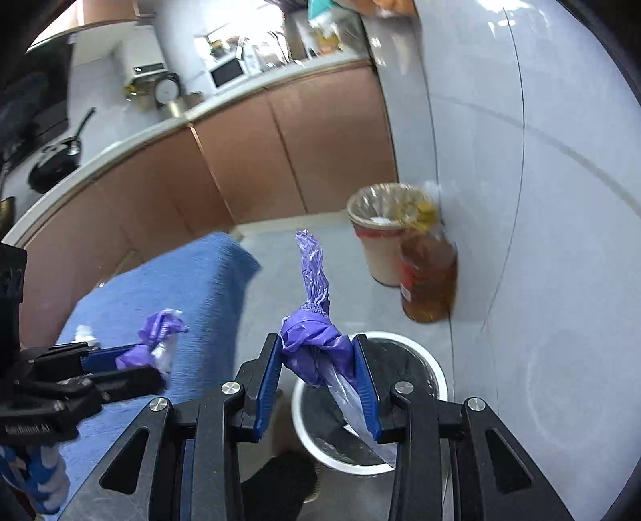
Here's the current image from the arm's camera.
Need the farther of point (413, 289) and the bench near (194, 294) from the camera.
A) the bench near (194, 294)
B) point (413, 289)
B
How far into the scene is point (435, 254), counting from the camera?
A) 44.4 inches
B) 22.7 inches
B
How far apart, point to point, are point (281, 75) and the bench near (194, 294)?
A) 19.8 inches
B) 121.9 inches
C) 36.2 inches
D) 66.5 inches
C
